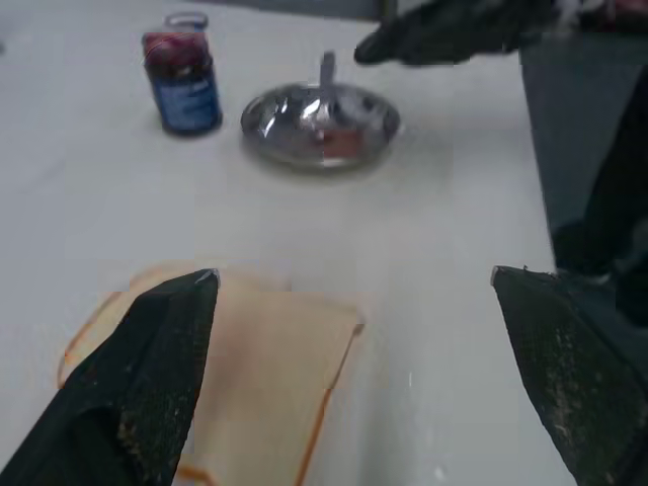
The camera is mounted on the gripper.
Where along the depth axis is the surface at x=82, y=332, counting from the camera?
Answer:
It's 8.6 inches away.
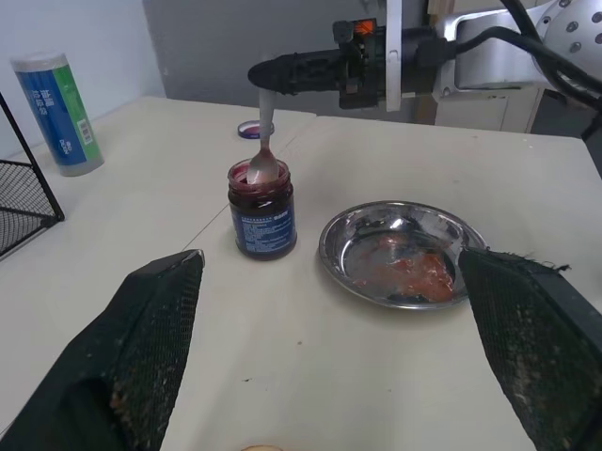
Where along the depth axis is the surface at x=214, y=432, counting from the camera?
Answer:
It's 8.6 inches away.
